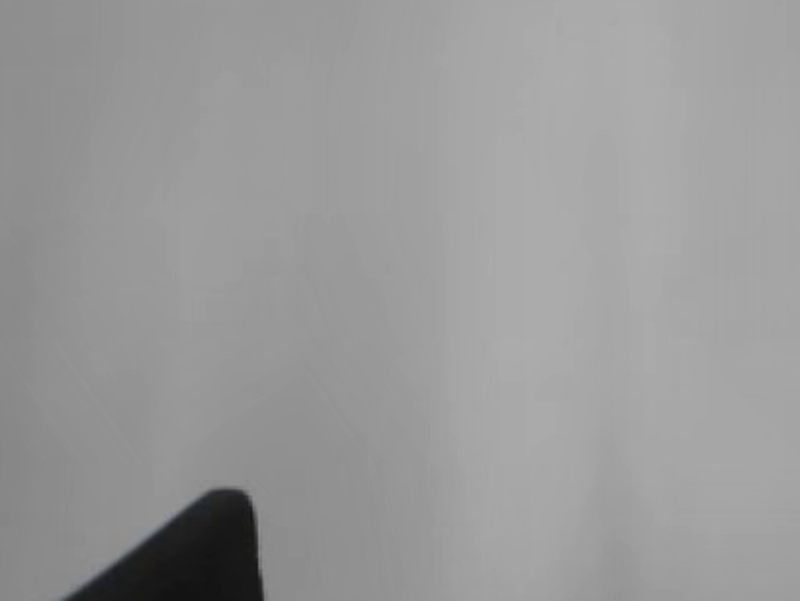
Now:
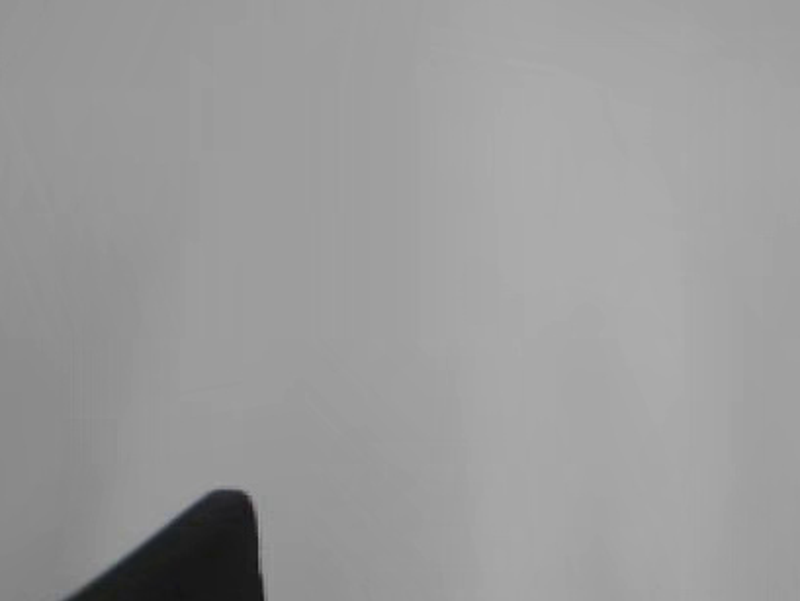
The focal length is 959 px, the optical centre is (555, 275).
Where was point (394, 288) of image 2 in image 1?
[358, 58]
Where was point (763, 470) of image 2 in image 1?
[784, 285]
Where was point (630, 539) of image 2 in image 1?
[633, 361]
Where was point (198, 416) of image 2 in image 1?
[138, 214]
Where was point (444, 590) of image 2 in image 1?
[429, 416]
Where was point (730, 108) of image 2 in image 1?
out of view
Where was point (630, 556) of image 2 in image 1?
[632, 381]
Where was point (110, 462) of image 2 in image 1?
[42, 269]
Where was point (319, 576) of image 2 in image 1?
[291, 400]
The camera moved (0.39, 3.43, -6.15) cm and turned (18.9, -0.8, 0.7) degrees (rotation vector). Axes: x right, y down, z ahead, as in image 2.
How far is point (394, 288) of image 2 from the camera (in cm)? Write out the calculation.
Match in image 1: (358, 58)
Lens distortion: small
With the camera's turn undone = (358, 58) rotated by (-18.9, 0.8, -0.7) degrees = (375, 381)
Shift in y = 381 − 288 = 93 px
Pixels from centre = 381 − 275 = 106 px
Depth = (focal length × move down − pixels from centre × move ahead) ÷ shift = (959 × 3.43 − 106 × (-6.15)) ÷ 93 = (3289.37 − (-651.9)) ÷ 93 = 3941.27 ÷ 93 = 42.4 cm
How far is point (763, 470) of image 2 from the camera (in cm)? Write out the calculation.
Match in image 1: (784, 285)
Lens distortion: small
With the camera's turn undone = (784, 285) rotated by (-18.9, 0.8, -0.7) degrees = (815, 612)
Shift in y = 612 − 470 = 142 px
Pixels from centre = 612 − 275 = 337 px
Depth = (focal length × move down − pixels from centre × move ahead) ÷ shift = (959 × 3.43 − 337 × (-6.15)) ÷ 142 = (3289.37 − (-2072.55)) ÷ 142 = 5361.92 ÷ 142 = 37.8 cm
